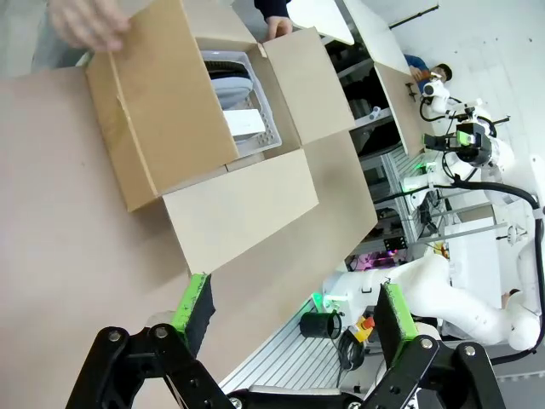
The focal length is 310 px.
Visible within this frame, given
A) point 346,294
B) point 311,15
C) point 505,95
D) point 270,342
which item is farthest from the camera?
point 505,95

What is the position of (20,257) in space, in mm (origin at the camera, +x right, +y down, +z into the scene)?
(-335, 64, 308)

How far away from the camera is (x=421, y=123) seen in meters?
2.107

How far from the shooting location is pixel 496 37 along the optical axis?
6.705 ft

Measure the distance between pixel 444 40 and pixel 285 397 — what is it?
10.819 feet

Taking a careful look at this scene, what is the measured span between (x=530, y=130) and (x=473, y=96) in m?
0.669

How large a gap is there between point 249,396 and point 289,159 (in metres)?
0.532

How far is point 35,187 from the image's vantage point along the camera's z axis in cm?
34.0

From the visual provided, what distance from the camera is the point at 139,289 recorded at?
1.412 ft

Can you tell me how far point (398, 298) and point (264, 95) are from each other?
56.6 cm

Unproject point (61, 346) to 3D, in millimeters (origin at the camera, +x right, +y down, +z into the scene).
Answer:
(-287, 186, 321)

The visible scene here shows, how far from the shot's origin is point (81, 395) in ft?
0.217

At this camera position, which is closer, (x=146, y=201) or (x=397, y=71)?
(x=146, y=201)

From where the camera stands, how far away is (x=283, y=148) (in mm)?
654

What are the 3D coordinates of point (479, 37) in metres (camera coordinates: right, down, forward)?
(1.967, -1.636, 2.146)

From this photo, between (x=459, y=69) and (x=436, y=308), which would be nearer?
(x=436, y=308)

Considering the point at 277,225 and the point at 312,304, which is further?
the point at 312,304

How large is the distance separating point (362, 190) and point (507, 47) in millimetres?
2596

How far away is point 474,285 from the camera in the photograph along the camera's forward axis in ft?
5.294

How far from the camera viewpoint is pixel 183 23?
0.304 metres

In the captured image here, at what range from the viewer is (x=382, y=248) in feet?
7.025

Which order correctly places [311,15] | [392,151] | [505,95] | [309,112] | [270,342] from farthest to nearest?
1. [505,95]
2. [392,151]
3. [311,15]
4. [270,342]
5. [309,112]

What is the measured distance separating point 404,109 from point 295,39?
4.942ft
